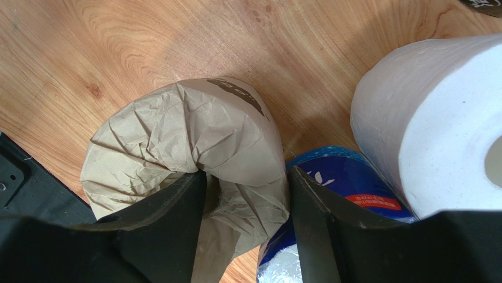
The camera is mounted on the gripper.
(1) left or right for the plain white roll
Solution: Right.
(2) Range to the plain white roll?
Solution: 0.114 meters or so.
